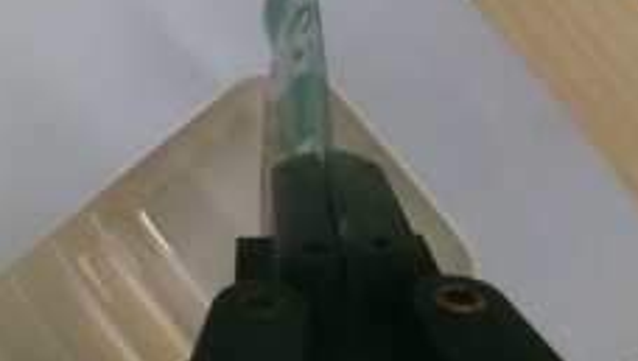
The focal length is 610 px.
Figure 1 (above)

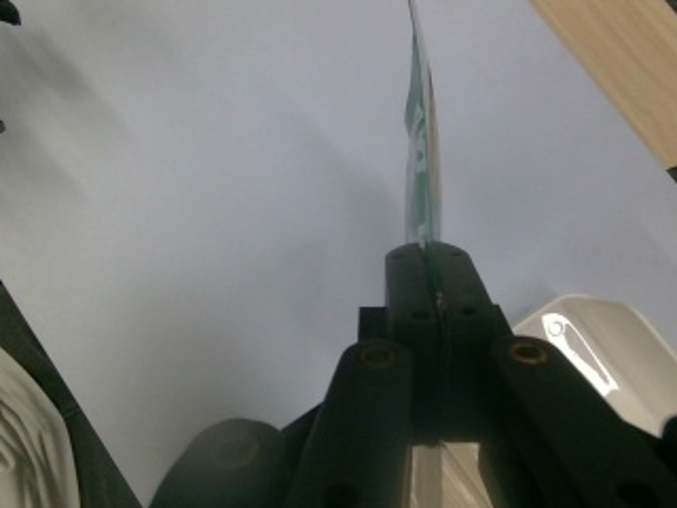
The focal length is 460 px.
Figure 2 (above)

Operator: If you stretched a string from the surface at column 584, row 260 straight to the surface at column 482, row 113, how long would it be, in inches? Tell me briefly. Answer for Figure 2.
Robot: ~5.5 in
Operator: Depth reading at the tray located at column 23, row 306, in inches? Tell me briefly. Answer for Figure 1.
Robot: 11.9 in.
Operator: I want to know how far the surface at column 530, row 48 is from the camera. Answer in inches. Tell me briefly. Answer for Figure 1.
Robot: Estimated at 14.7 in.
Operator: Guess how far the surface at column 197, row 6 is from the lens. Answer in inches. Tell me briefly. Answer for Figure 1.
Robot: About 13.3 in from the camera.
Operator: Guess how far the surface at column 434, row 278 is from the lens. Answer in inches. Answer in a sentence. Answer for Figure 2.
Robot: It's about 4.0 in away.
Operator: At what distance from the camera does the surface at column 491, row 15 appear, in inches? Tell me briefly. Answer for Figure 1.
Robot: Depth: 14.7 in.
